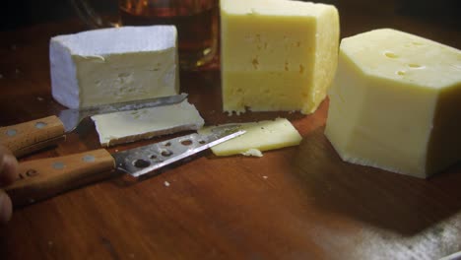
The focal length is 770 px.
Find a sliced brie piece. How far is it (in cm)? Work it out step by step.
Position in the image: (113, 65)
Edges: (51, 73), (176, 57)
Size in the image = √((176 − 51)² + (73 − 57)²) = 126 px
True size ≈ 10.9 cm
Depth = focal length × true size / size in the image = 770 × 10.9 / 126 = 66.6 cm
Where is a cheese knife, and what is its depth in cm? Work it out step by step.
Position in the image: (105, 165)
Edges: (5, 189), (243, 132)
Size in the image = √((243 − 5)² + (189 − 132)²) = 245 px
True size ≈ 18.0 cm
Depth = focal length × true size / size in the image = 770 × 18.0 / 245 = 56.6 cm
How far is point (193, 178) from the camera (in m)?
0.585
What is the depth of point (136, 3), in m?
0.738
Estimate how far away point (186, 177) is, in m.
0.586
